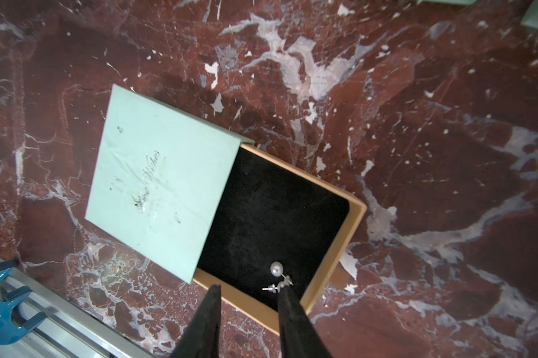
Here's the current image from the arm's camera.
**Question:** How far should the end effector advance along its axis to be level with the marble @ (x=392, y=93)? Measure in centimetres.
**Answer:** 6.8 cm

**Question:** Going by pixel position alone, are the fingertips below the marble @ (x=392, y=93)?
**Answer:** Yep

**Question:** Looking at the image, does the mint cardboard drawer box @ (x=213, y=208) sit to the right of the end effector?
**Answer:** Nope

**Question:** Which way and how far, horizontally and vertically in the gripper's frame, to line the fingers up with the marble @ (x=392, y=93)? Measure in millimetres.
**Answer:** 85 mm right, 76 mm up

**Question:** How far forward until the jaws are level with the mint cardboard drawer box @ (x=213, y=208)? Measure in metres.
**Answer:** 0.037 m

